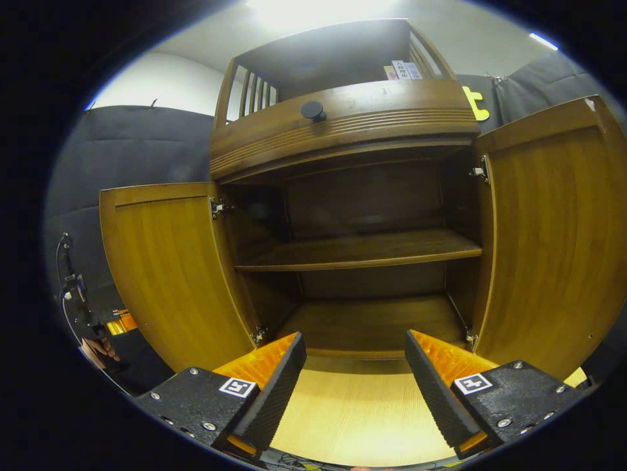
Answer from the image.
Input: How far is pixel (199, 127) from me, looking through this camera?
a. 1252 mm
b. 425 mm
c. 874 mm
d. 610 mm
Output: a
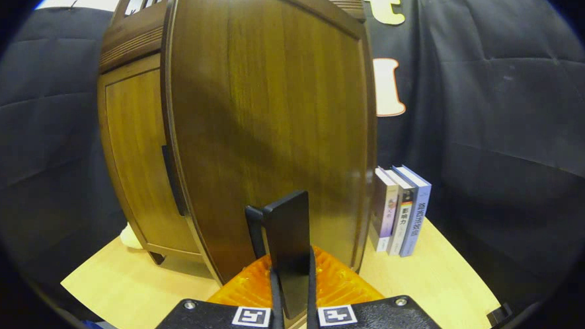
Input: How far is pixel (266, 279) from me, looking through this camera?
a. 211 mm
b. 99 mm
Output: b
